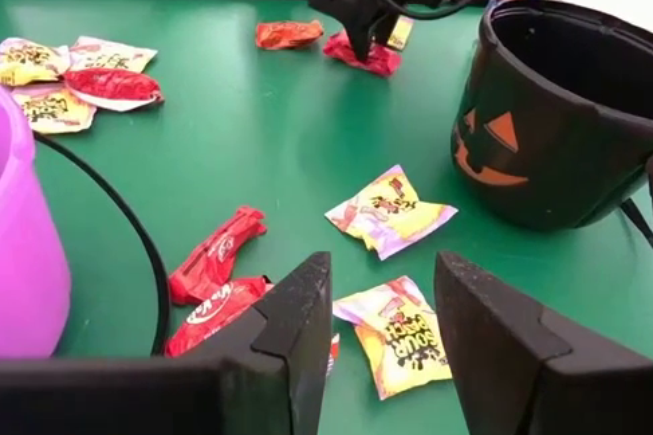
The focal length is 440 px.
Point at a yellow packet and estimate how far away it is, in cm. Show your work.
Position in the image: (389, 312)
Endpoints: (374, 288), (411, 387)
Apparent span = √((411 - 374)² + (387 - 288)²) = 106 px
True span ≈ 6.8 cm
Distance from the camera = focal length × true span / apparent span = 440 × 6.8 / 106 = 28.2 cm
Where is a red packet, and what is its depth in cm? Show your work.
Position in the image: (201, 274)
Endpoints: (174, 302), (262, 213)
Apparent span = √((262 - 174)² + (302 - 213)²) = 125 px
True span ≈ 8.7 cm
Distance from the camera = focal length × true span / apparent span = 440 × 8.7 / 125 = 30.6 cm
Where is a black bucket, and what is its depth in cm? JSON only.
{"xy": [574, 164], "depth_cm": 29.4}
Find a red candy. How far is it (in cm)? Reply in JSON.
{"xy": [240, 292], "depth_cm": 27.1}
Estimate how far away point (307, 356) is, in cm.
7.1
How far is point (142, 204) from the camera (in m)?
0.329
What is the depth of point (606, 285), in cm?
34.5
